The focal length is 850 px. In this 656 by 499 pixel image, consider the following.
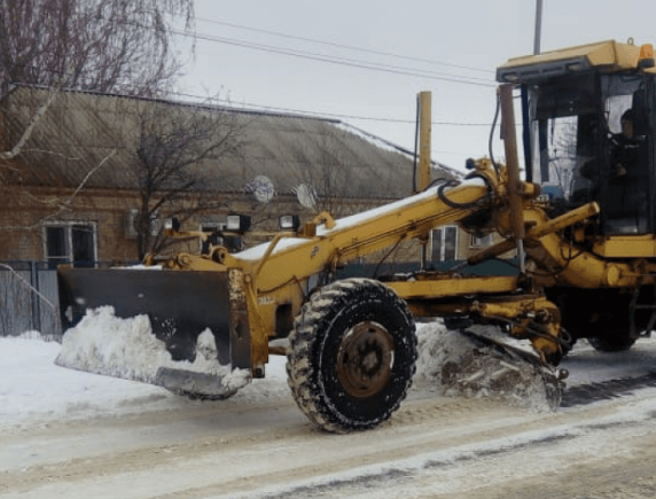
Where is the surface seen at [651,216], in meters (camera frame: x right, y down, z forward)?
(3.15, -0.32, 8.18)

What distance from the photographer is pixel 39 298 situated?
43.5 ft

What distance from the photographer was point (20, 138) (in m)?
15.2

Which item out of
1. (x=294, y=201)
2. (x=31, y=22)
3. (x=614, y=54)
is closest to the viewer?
(x=614, y=54)

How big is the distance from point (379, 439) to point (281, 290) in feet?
4.07

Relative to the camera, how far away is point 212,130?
59.1ft

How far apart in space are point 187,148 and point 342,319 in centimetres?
1245

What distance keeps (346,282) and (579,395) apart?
2826 millimetres

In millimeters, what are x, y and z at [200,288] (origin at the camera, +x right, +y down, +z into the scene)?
(-873, 267, 5849)

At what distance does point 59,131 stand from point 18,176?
4.11 m

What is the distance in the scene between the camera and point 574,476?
16.8 feet

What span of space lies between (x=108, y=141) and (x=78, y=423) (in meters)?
13.3

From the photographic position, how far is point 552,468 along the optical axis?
17.3 feet

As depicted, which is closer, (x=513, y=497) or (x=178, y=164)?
(x=513, y=497)

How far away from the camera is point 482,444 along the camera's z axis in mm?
5786

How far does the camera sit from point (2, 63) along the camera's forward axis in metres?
16.0

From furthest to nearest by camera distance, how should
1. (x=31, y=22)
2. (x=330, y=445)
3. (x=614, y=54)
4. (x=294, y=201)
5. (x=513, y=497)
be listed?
(x=294, y=201) → (x=31, y=22) → (x=614, y=54) → (x=330, y=445) → (x=513, y=497)

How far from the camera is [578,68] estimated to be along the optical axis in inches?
304

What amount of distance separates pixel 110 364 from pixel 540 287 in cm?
397

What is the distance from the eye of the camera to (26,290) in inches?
520

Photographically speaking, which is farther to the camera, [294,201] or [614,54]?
[294,201]

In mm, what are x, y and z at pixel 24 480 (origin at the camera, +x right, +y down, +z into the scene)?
(-1776, 1351, 5046)

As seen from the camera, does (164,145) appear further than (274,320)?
Yes
